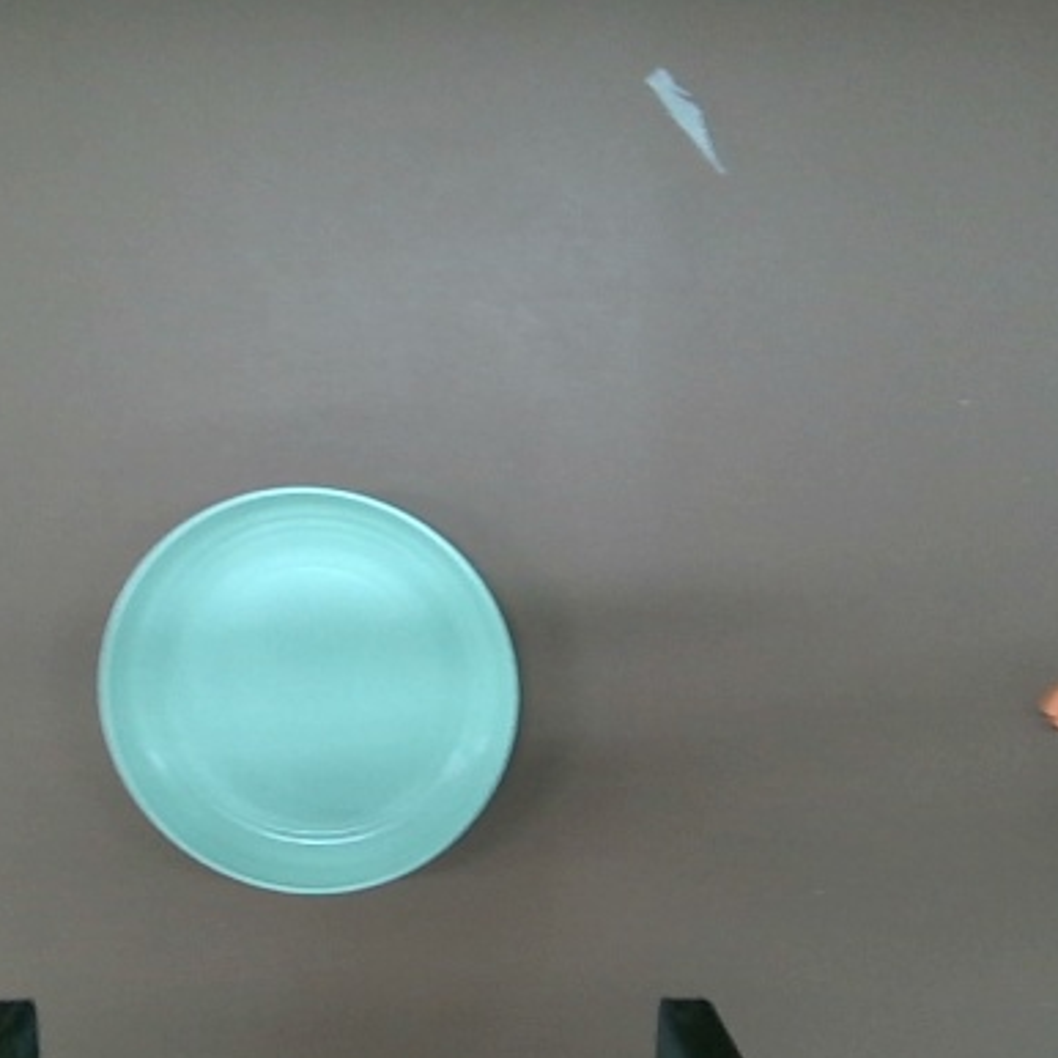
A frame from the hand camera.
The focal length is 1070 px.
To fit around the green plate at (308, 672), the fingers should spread 19.8 cm.
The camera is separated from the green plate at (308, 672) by 52.1 cm.
